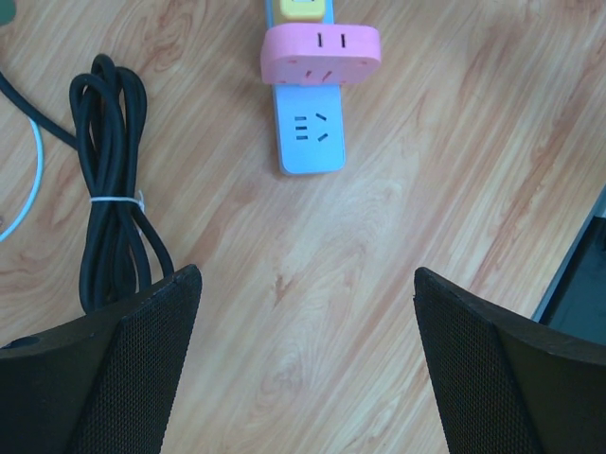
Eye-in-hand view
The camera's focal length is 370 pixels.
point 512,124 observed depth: 30.8 cm
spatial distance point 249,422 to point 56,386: 23.8 cm
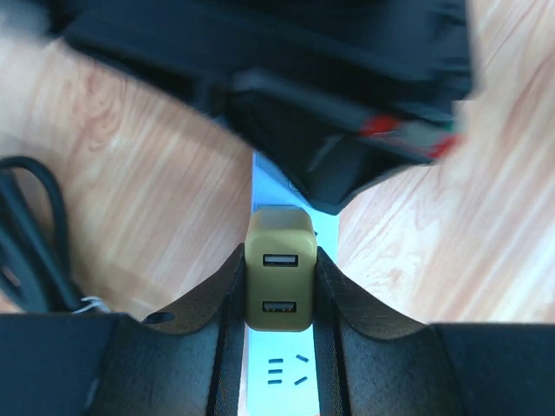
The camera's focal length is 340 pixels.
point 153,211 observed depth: 19.2 cm
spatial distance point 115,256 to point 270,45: 17.4 cm
